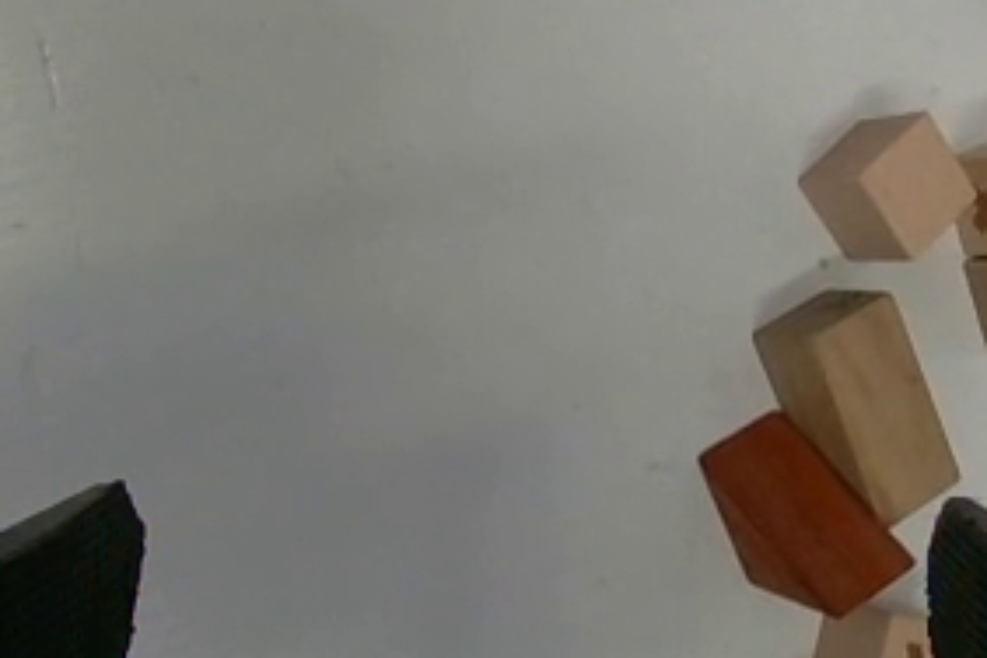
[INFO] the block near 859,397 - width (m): 0.036
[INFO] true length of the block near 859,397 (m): 0.065
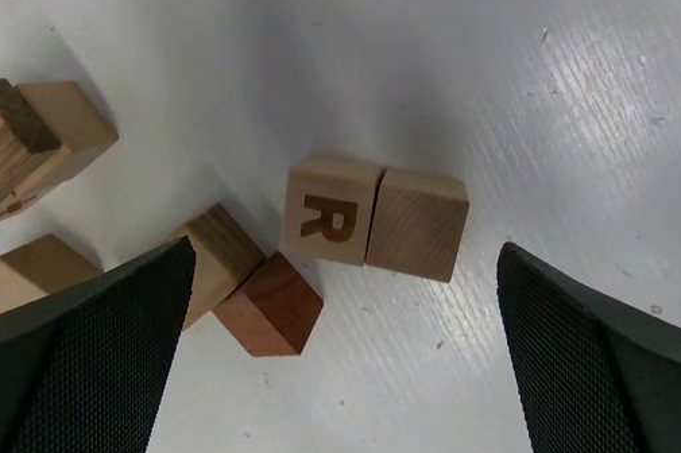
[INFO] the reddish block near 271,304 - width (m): 0.038
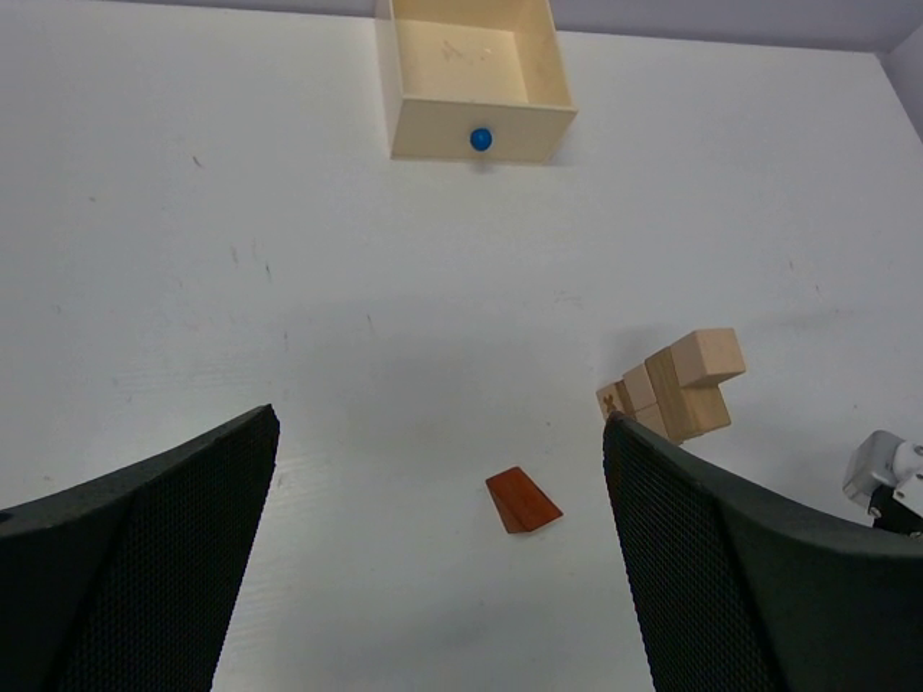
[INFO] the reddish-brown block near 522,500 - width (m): 0.034
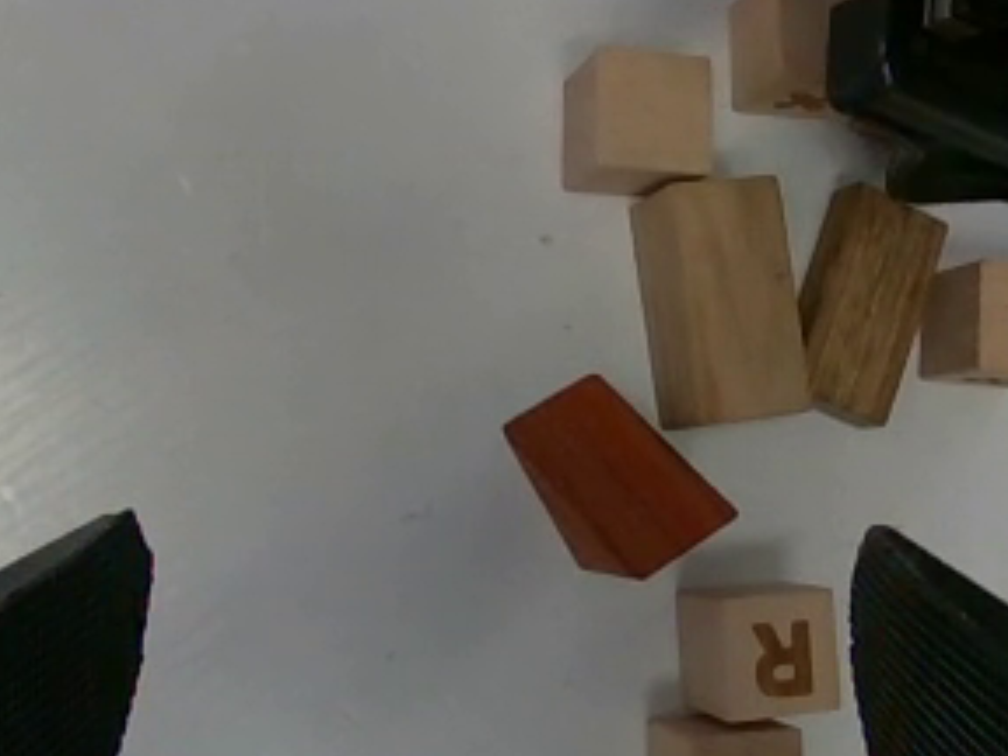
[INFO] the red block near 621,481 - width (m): 0.033
